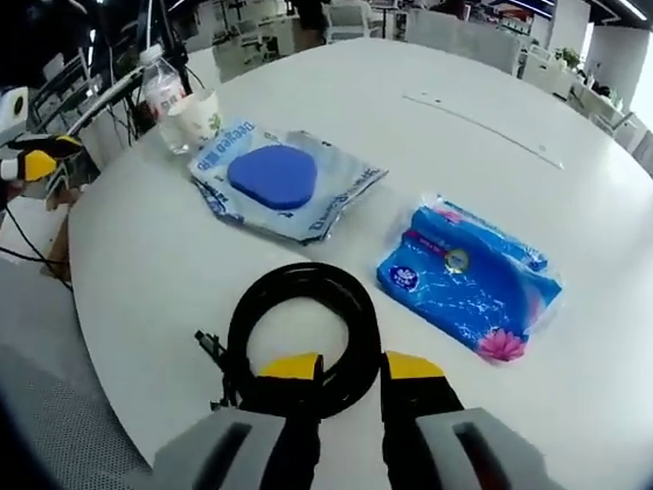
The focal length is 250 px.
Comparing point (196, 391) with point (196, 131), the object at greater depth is point (196, 131).
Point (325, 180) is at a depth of 23.1 cm.
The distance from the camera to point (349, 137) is 29.0 cm.
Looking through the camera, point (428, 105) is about 34.1 cm away.
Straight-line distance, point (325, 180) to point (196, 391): 21.5 cm.
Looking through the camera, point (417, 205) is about 21.8 cm away.
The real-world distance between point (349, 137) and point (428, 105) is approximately 17.8 cm.
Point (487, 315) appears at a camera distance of 14.7 cm.
